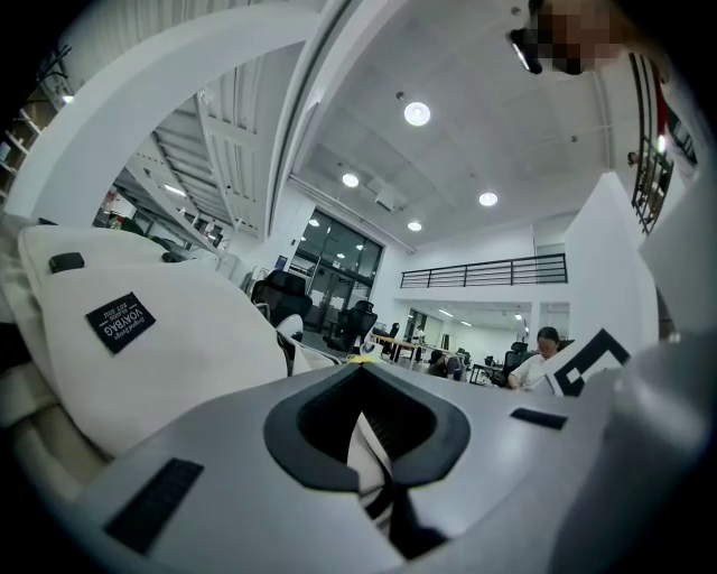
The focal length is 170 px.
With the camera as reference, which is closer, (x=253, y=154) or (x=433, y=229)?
(x=253, y=154)

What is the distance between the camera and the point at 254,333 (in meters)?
0.185

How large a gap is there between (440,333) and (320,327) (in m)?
5.370

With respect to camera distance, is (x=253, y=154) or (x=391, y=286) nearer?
(x=253, y=154)

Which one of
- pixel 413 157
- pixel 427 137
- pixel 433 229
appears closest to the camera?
pixel 427 137

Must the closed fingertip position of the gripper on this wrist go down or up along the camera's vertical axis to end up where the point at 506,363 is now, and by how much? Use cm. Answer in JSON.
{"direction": "down", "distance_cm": 136.1}

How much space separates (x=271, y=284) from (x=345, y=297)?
16.840 ft

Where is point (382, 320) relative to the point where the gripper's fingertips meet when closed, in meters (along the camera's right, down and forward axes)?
(0.952, 1.533, 6.562)

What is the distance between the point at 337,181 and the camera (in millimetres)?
5906

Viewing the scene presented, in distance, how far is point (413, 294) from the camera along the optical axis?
21.324ft

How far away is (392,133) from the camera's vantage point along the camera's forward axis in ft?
12.511

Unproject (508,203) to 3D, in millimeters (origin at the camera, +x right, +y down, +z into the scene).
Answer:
(4841, -2515, 4126)

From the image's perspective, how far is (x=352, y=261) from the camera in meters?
6.680

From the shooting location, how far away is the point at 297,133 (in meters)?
1.603

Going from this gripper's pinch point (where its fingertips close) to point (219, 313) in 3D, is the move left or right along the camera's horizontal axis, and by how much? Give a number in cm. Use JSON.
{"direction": "left", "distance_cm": 16.1}

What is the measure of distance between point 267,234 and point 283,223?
33.33 inches

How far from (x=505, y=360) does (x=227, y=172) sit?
19.211ft

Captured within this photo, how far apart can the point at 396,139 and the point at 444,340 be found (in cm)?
790.8

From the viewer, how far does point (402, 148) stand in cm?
414.2

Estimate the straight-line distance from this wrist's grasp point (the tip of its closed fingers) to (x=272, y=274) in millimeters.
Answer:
1450

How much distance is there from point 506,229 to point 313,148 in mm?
7063

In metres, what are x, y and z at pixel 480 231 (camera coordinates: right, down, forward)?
(4.401, -1.795, 5.238)

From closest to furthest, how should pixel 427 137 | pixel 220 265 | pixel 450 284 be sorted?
pixel 220 265 < pixel 427 137 < pixel 450 284

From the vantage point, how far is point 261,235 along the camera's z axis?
4.433 meters

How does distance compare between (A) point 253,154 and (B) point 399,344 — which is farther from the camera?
(B) point 399,344

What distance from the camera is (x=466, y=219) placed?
551.1cm

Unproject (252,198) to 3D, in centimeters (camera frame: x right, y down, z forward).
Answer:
(-225.4, -174.1, 303.6)
